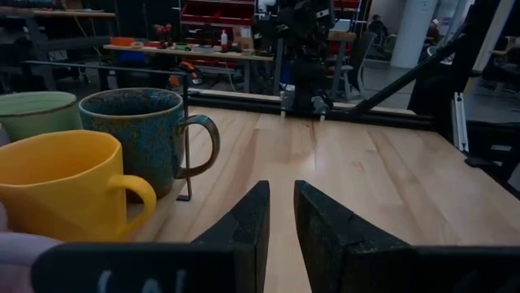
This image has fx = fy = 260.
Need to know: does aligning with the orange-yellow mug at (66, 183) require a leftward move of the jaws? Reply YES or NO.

YES

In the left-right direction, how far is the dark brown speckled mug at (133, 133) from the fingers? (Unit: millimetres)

130 millimetres left

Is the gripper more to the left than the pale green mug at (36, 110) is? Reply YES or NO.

NO

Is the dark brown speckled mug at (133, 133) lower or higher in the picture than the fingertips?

higher

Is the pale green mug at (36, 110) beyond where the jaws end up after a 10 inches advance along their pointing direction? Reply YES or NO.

NO

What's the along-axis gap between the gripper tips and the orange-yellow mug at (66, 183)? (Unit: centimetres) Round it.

6 centimetres

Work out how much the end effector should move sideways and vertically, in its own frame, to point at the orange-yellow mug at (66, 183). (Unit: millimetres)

141 millimetres left, 26 millimetres down

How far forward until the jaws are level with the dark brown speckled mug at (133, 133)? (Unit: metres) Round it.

0.14 metres

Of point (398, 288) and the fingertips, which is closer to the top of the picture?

the fingertips

